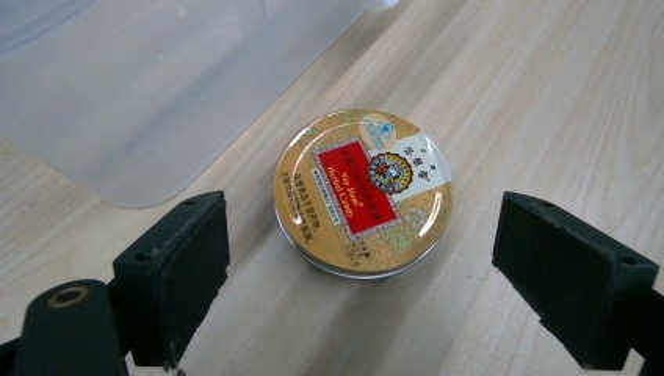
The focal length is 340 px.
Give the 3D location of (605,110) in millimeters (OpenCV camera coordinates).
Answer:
(144, -41, 178)

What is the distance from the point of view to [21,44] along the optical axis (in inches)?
7.61

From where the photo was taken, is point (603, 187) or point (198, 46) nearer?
point (603, 187)

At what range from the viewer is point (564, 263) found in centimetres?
7.2

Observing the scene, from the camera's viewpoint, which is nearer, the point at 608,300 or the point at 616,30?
the point at 608,300

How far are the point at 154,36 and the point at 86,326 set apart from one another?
19.3cm

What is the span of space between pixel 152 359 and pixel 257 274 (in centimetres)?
7.5

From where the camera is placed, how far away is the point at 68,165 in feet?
0.532

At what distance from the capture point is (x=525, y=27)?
203 mm

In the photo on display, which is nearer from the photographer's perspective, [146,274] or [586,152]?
[146,274]

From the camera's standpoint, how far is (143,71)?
18.6 centimetres

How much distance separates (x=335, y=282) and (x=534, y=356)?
8.2 cm

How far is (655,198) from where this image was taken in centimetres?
15.7

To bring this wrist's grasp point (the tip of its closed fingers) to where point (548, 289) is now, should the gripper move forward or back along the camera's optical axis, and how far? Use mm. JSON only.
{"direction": "back", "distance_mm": 38}

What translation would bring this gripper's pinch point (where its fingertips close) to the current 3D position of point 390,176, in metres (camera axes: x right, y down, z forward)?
(0.014, -0.012, 0.021)

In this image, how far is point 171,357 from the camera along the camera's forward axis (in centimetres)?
6.7

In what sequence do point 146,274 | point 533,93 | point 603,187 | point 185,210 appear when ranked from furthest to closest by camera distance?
point 533,93 → point 603,187 → point 185,210 → point 146,274

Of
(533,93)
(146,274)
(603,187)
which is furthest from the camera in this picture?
(533,93)

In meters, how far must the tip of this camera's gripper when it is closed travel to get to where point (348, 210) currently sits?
0.015

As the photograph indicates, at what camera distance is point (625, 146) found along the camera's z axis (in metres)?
0.169

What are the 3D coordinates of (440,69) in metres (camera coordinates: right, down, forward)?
(0.060, -0.066, 0.188)

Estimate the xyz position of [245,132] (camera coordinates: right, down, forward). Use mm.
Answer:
(-44, -28, 171)

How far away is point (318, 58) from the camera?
0.191 meters

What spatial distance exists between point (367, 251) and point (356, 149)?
0.138 feet

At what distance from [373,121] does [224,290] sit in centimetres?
9.4

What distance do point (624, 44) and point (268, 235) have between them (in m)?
0.229

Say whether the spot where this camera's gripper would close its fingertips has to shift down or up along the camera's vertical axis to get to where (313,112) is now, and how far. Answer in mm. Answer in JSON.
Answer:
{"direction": "up", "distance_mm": 47}
